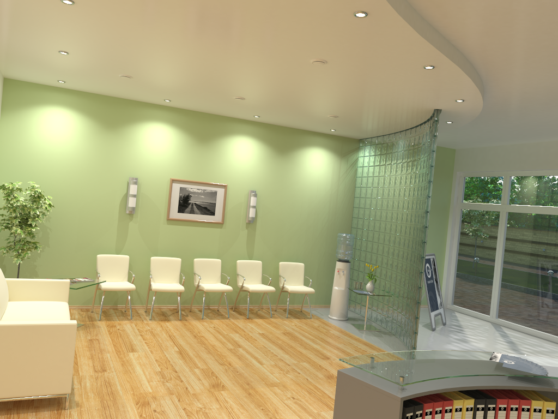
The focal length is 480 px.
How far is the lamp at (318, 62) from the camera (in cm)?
478.3
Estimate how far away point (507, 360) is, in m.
2.81
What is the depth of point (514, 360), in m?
2.80
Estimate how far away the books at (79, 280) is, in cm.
662.5
